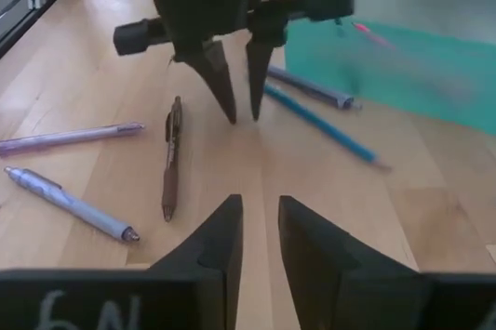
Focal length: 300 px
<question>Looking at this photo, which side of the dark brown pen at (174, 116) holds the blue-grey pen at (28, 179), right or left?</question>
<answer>Left</answer>
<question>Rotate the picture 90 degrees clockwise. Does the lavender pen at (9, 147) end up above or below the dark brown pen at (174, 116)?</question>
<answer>Above</answer>
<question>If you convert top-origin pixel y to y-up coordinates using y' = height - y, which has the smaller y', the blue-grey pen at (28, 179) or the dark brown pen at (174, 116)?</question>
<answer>The blue-grey pen</answer>
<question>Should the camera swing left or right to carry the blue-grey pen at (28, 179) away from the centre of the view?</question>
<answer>Right</answer>
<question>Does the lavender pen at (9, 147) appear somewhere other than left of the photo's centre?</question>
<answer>No</answer>
